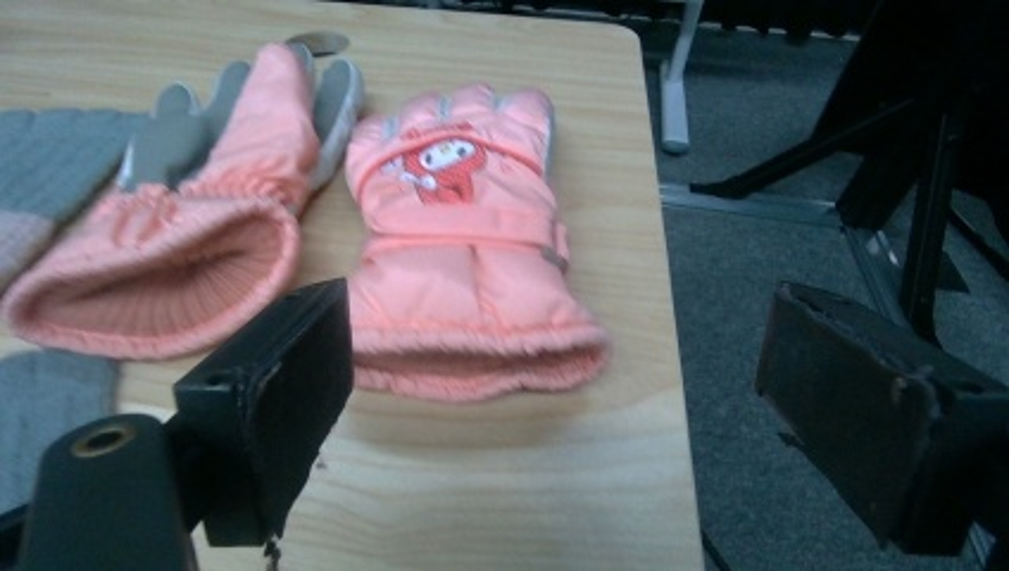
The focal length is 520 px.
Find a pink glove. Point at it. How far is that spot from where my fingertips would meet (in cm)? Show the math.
Where the fingertips would meet: at (544, 315), depth ≈ 11.2 cm
Pink glove: at (474, 329), depth ≈ 16.5 cm
Forward = object depth - fingertip depth = 16.5 - 11.2 = 5.3 cm
Right of the fingertips ≈ -1.8 cm
Down from the fingertips ≈ 0.8 cm
Total distance = sqrt(forward^2 + right^2 + down^2) = sqrt(5.3^2 + (-1.8)^2 + 0.8^2) = 5.7 cm
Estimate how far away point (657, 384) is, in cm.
20.4
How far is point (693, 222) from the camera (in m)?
1.18
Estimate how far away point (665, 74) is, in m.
1.59
